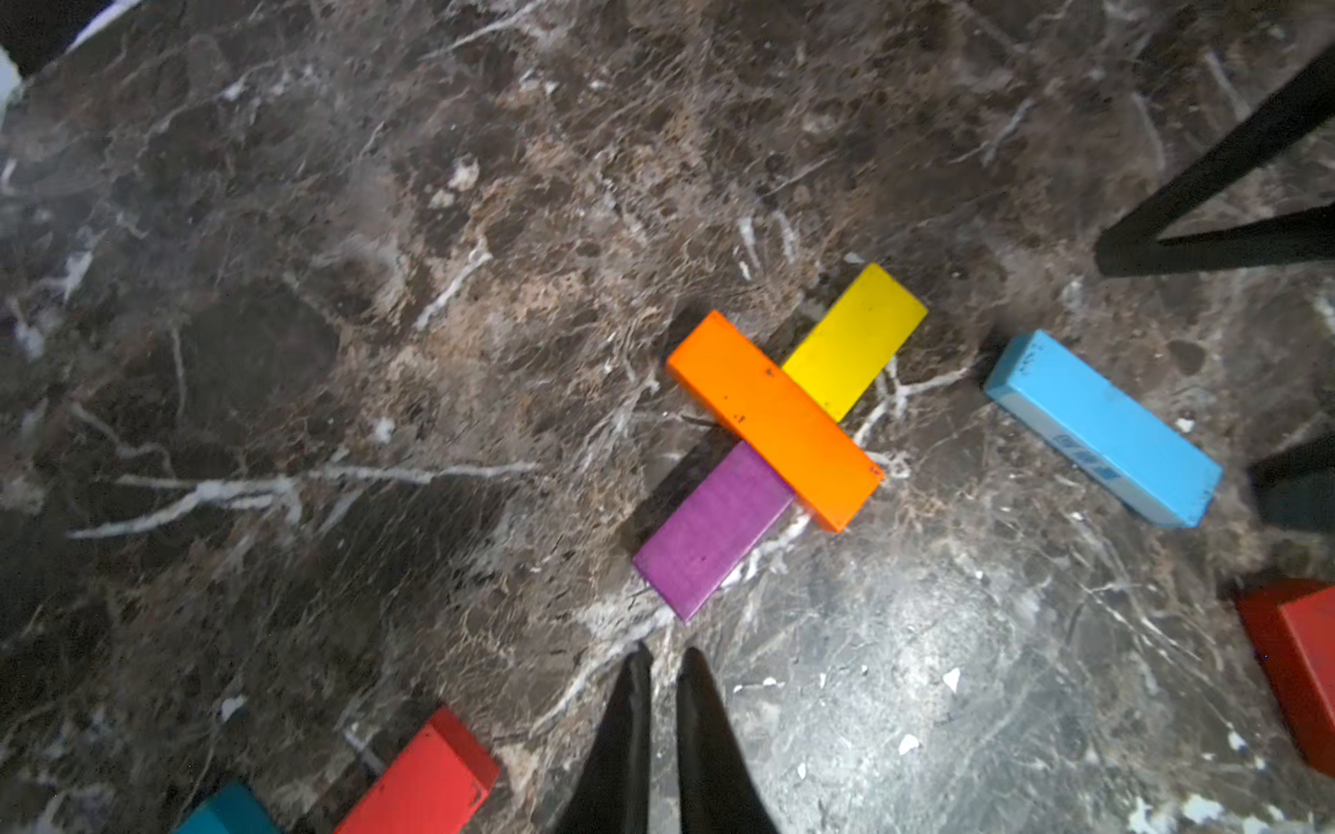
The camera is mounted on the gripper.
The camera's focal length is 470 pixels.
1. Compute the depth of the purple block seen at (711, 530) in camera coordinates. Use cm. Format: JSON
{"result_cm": 17.0}
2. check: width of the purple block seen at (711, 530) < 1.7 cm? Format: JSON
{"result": false}
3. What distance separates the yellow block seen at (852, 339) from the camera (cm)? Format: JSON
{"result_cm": 18.7}
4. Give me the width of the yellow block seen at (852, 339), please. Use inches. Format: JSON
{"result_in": 1.2}
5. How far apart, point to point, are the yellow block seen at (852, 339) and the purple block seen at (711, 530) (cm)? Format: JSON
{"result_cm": 9.1}
